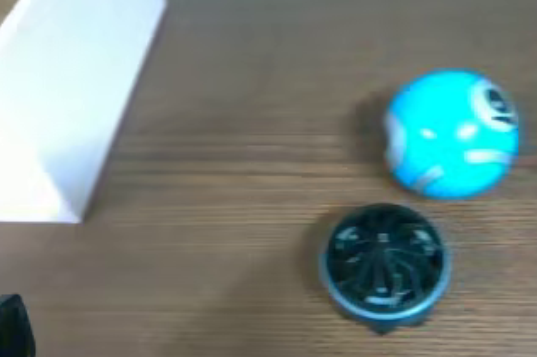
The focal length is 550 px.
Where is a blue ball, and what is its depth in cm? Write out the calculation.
Position in the image: (449, 122)
Edges: (388, 135), (517, 135)
Span in pixels = 517 - 388 = 129 px
True span ≈ 5.5 cm
Distance = focal length · true span / span in pixels = 550 · 5.5 / 129 = 23.4 cm
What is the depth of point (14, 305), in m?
0.093
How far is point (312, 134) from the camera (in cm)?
31.0
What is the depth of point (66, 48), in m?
0.277
